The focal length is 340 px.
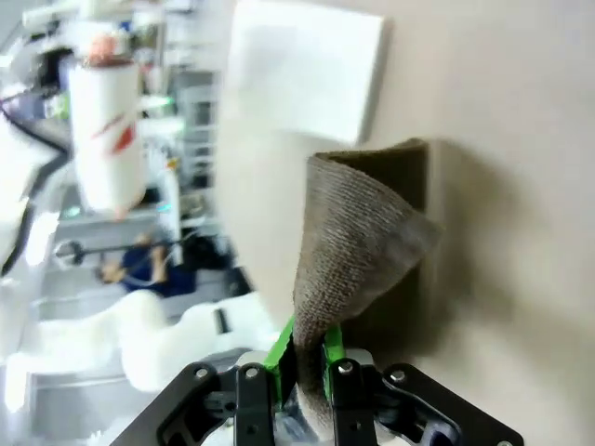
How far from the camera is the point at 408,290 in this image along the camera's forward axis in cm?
23.8

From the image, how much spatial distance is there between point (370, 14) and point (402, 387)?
10.39 inches

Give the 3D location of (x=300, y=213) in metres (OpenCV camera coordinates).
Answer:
(0.004, -0.019, 0.387)

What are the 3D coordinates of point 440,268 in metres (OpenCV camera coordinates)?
(0.095, 0.026, 0.211)

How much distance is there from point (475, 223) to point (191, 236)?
7.387ft

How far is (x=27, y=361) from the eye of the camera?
493mm

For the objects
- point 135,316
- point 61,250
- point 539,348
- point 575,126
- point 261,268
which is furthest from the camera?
point 61,250

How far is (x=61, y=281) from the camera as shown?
3.413 metres

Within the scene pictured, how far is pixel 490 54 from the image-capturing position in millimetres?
152

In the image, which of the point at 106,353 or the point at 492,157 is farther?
the point at 106,353

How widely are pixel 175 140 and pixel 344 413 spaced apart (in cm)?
204.7

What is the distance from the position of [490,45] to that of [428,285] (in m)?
0.162

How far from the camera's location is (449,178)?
196mm

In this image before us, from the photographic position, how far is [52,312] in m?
3.069

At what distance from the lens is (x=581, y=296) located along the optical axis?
12.3 centimetres

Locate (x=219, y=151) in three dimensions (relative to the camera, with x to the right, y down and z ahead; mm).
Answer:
(-160, -161, 676)

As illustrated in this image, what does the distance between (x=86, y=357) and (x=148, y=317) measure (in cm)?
15.7

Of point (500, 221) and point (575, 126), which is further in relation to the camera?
point (500, 221)

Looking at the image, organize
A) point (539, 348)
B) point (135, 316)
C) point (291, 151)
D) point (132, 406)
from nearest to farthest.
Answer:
1. point (539, 348)
2. point (291, 151)
3. point (135, 316)
4. point (132, 406)

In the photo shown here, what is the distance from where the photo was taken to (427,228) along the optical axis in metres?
0.129

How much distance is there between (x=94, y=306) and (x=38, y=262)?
3.386 feet

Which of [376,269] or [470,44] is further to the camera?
[470,44]

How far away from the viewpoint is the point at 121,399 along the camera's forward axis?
2.542 meters
